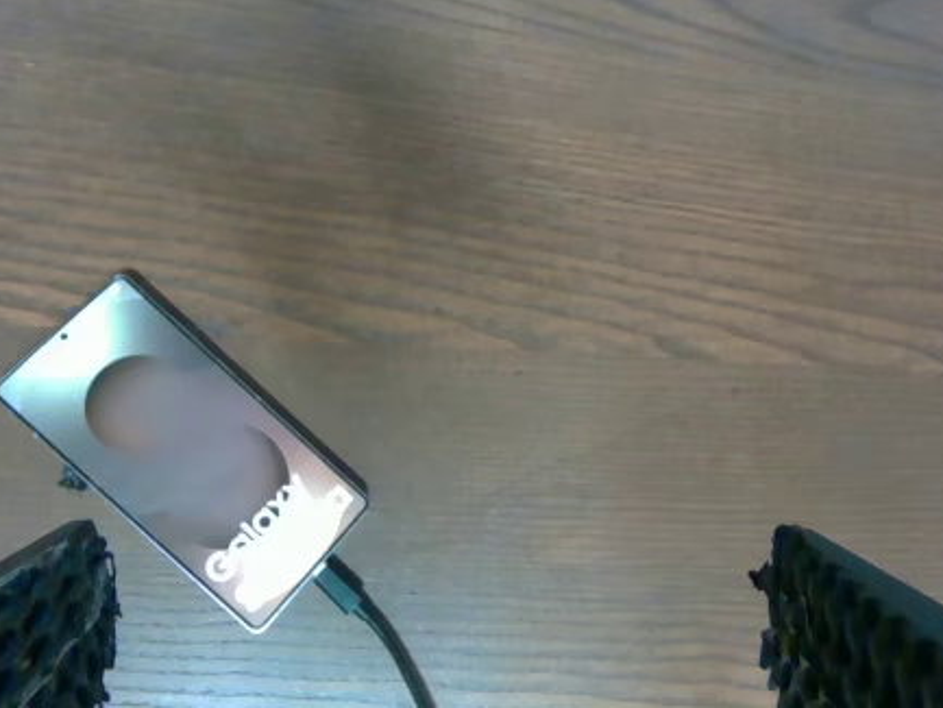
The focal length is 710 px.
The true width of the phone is 82 millimeters.
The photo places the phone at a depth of 329 millimeters.
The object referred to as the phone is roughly 164 millimeters long.
